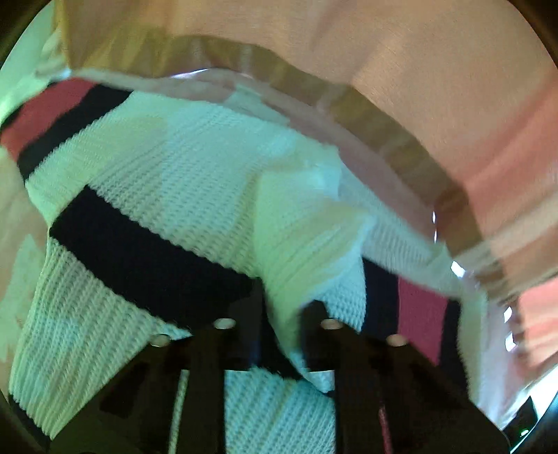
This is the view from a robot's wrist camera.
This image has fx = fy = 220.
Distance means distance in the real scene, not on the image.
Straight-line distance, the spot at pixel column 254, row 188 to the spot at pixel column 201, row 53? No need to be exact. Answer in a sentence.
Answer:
That's roughly 0.17 metres.
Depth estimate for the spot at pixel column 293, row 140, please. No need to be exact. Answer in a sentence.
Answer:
The depth is 0.19 metres.
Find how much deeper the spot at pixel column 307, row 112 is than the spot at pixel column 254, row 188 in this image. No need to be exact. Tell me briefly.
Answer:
Just about 0.06 metres.
